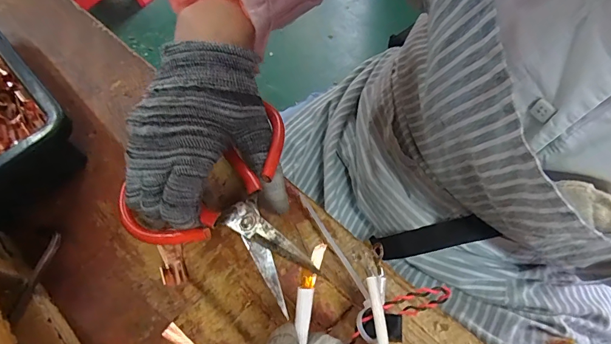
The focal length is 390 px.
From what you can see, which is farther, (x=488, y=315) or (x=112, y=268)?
(x=488, y=315)

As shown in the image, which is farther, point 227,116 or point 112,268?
point 112,268

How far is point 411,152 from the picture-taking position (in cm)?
36.7

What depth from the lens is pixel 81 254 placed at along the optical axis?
288 mm

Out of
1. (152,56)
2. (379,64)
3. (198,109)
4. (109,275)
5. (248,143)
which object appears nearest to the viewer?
(198,109)

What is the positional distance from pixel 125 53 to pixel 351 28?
93.0 cm

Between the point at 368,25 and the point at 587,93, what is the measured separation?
1104 mm

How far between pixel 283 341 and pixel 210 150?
0.113m

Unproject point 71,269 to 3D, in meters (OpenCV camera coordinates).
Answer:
(-0.172, 0.072, 0.283)

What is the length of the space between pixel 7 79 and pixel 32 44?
0.219 feet

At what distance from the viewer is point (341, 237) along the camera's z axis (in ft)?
0.935

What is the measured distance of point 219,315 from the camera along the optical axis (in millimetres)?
265

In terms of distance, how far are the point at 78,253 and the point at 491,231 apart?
33.6cm

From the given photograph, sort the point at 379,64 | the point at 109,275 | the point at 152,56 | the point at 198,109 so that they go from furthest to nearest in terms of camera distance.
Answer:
the point at 152,56 → the point at 379,64 → the point at 109,275 → the point at 198,109

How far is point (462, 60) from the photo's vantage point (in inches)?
9.00

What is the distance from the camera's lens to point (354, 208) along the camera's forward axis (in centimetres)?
47.0

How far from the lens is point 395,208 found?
38.0 centimetres

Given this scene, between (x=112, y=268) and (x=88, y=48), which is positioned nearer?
(x=112, y=268)

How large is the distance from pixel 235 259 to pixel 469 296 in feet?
0.796

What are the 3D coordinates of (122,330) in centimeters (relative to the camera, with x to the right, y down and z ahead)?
(-12.5, 10.8, 26.2)

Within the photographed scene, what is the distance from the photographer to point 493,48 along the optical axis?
8.09 inches

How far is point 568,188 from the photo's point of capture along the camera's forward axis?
212mm

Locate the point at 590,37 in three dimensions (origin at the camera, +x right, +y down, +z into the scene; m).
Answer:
(0.139, -0.066, 0.188)
